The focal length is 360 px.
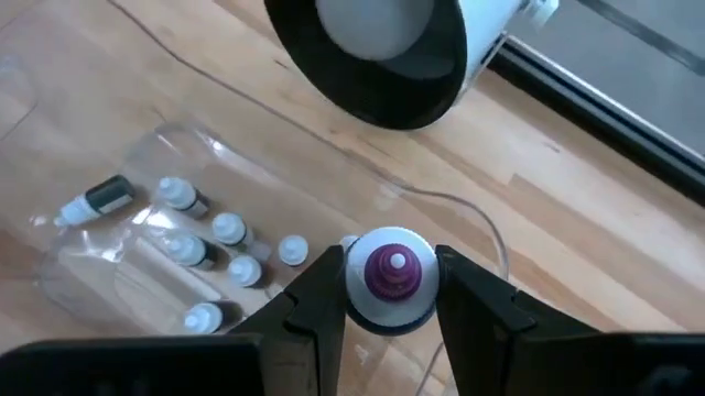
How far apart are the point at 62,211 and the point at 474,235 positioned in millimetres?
281

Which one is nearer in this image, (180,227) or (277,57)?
(180,227)

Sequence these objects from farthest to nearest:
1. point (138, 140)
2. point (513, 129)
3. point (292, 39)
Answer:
point (513, 129) > point (138, 140) > point (292, 39)

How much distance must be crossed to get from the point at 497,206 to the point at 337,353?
22.2cm

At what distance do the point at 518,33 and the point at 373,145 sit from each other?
0.549 ft

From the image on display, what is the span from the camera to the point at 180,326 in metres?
0.233

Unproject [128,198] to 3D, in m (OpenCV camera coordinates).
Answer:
(-0.155, 0.000, 0.239)

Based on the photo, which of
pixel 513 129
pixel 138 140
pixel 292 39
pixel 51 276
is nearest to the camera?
pixel 292 39

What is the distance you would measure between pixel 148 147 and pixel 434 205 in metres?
0.219

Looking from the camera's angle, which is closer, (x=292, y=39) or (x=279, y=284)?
(x=292, y=39)

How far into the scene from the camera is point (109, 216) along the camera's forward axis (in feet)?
0.814

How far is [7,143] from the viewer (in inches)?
10.12

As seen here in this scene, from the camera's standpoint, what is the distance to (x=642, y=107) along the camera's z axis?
304 millimetres

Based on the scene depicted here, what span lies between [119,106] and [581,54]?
0.390 meters

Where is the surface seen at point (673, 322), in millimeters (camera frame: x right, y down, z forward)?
(232, 91, 260)

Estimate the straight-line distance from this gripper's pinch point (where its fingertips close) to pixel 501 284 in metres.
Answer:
0.038

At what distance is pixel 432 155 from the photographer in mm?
281

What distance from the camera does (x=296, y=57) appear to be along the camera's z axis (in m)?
0.198

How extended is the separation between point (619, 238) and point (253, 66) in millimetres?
320

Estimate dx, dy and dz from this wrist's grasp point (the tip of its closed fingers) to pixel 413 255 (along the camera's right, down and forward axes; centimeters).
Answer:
(0.4, -0.4, -1.7)

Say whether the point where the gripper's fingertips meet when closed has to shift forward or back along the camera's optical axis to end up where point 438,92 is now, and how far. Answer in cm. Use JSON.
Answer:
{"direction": "forward", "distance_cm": 6.3}

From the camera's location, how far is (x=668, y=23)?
1.119ft

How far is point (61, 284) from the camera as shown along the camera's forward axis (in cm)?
23.4

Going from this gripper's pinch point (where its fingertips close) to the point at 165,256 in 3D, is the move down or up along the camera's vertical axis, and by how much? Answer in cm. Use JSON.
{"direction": "down", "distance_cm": 2.1}

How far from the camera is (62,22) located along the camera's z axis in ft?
0.946

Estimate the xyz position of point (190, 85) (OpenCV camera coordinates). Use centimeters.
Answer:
(-13.4, -9.1, 28.2)

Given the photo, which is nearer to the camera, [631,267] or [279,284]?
[279,284]
